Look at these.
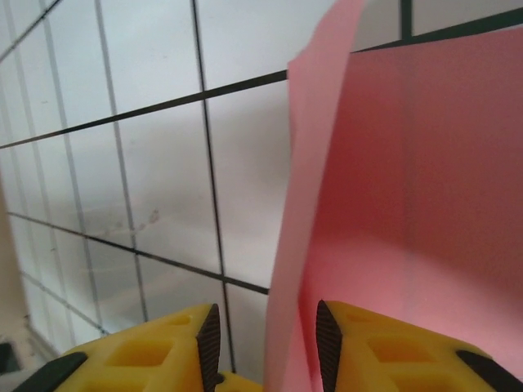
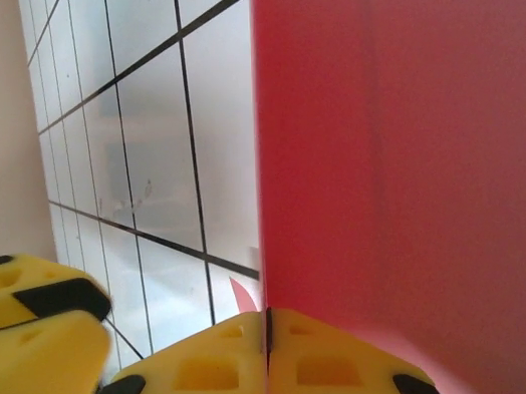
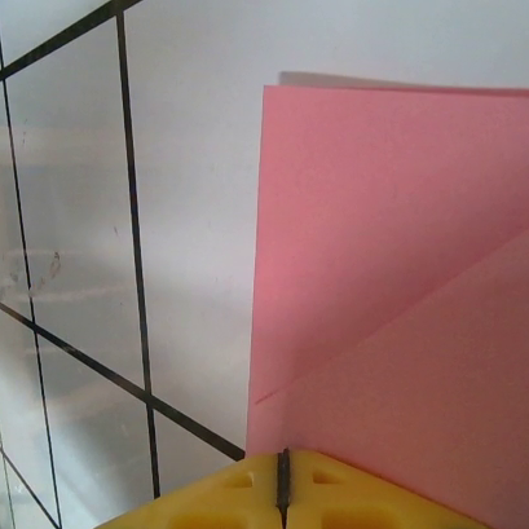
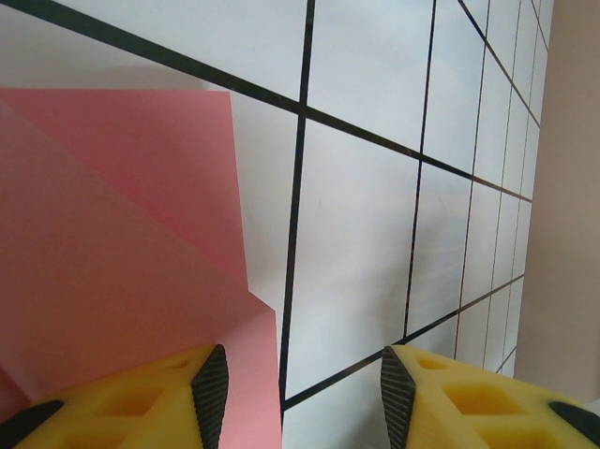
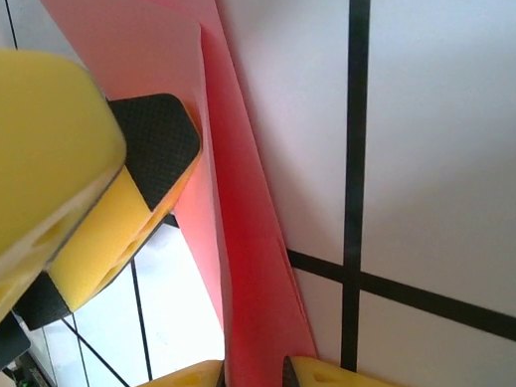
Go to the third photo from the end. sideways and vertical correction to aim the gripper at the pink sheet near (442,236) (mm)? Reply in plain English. Jog 20 mm right and 50 mm up.
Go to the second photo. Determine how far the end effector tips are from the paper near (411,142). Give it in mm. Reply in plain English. Around 55 mm, I'd say.
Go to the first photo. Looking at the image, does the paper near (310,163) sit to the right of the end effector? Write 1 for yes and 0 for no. 1
